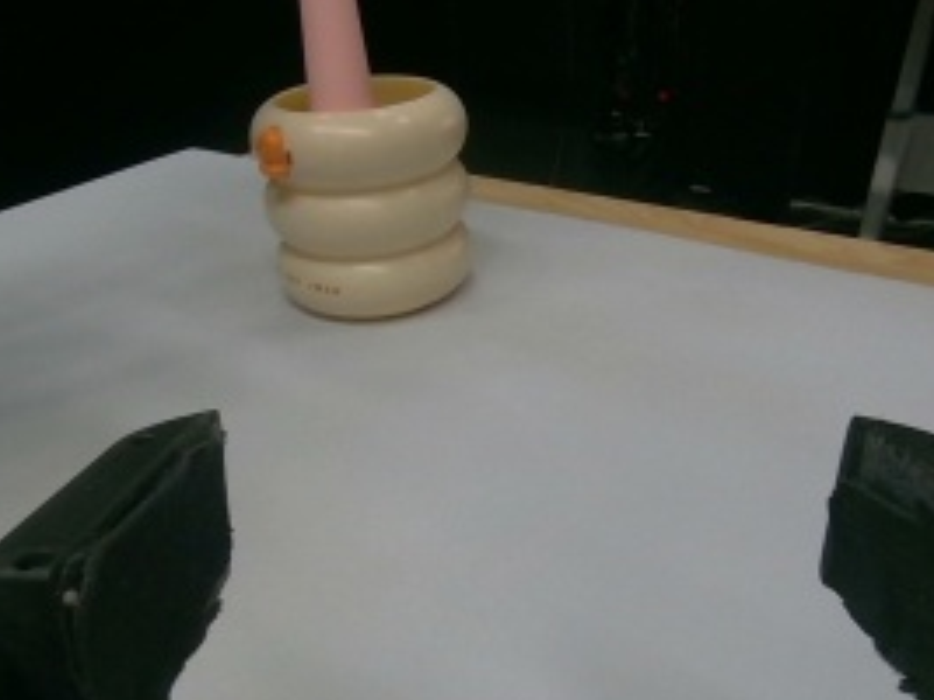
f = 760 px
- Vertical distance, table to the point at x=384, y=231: 4.8 centimeters
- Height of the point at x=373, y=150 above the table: 8.4 centimeters
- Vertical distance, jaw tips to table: 10.5 centimeters
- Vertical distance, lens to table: 17.4 centimeters
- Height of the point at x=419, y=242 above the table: 3.8 centimeters
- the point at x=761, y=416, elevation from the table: 0.0 centimeters
